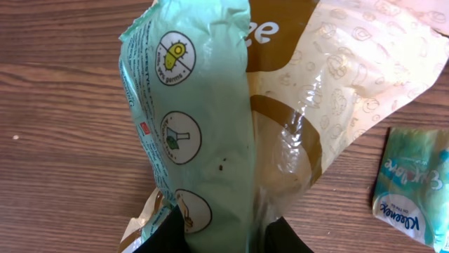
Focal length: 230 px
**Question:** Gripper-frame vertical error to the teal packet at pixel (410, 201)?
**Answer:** 43 millimeters down

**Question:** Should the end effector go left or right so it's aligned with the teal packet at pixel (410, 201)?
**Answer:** right

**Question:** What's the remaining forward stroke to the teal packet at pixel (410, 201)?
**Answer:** 47 millimeters

